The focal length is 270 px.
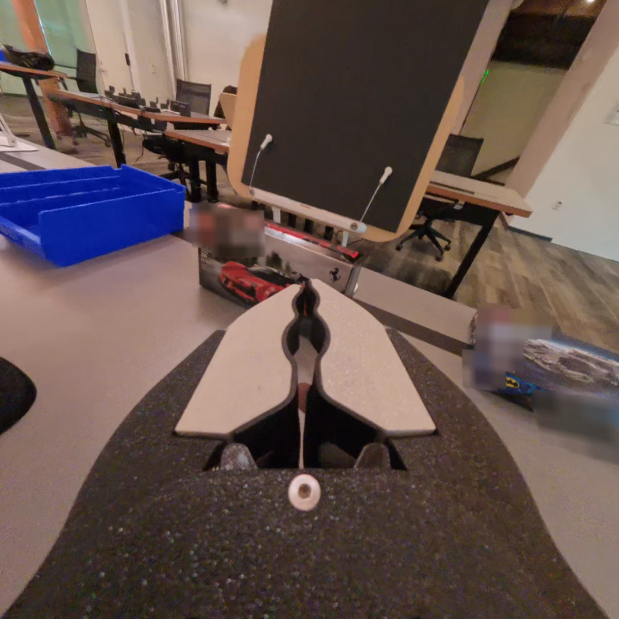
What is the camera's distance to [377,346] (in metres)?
0.088

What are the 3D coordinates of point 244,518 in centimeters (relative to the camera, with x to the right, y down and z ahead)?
(-1.1, 3.6, 4.7)

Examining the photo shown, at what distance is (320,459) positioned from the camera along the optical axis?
0.288 meters

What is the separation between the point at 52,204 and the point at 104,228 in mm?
194

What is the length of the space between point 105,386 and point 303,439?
235 mm

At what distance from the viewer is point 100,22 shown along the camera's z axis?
427.6 centimetres

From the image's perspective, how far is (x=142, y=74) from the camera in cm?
453.5

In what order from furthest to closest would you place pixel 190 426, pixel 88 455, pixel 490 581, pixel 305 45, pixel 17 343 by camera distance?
pixel 305 45 > pixel 17 343 > pixel 88 455 > pixel 190 426 > pixel 490 581

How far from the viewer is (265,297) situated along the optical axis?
0.431 m

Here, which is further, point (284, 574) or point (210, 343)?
point (210, 343)

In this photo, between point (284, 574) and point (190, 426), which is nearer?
point (284, 574)

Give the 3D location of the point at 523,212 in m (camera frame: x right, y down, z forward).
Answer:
(1.044, -0.471, 1.313)

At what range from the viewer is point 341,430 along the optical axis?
6.9 cm

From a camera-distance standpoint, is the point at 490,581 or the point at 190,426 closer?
the point at 490,581

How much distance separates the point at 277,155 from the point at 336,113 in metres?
0.108

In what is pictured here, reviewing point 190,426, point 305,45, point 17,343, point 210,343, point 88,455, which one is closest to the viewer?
point 190,426

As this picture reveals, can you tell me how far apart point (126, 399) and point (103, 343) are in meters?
0.103

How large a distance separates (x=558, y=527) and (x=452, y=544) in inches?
14.59

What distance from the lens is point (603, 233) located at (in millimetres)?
3451

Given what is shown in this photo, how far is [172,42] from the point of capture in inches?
175.78

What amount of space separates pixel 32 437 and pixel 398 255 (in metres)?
2.588

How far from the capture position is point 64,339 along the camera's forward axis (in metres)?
0.354

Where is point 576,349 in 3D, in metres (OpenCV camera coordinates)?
(0.443, 0.066, 0.450)
